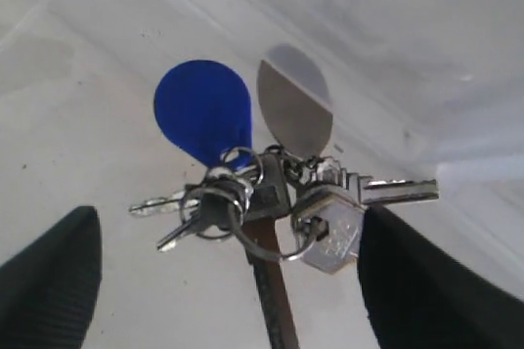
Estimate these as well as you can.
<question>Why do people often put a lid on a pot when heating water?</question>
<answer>A lid traps heat, so the water boils faster and uses less energy.</answer>
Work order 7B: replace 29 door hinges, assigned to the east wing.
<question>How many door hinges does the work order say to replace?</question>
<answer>The work order says to replace 29 door hinges.</answer>
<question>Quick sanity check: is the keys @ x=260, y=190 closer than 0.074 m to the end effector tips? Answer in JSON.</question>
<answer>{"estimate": true}</answer>
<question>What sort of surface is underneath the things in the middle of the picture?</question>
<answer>A plain, whitish surface</answer>
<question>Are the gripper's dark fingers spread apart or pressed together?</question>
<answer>Open, spread apart</answer>
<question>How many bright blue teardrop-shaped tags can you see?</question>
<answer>One</answer>
